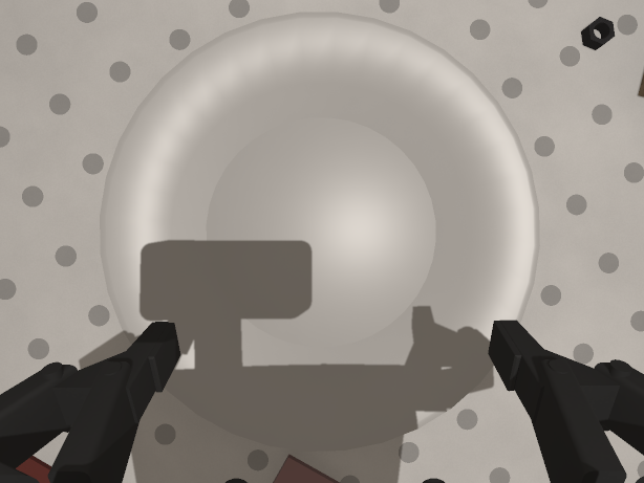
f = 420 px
[request] Estimate how far from the lens the plate at (x=320, y=229) is. [metres] Digits only.
[reply] 0.215
[request] Tell me how far into the scene the point at (x=398, y=34) sits, measured from the camera. [metres] Digits only.
[reply] 0.197
[request] What's the as-the-crow-flies distance from the plate at (x=320, y=229) to the nut at (x=603, y=30), in metres? Digits only.
[reply] 0.183
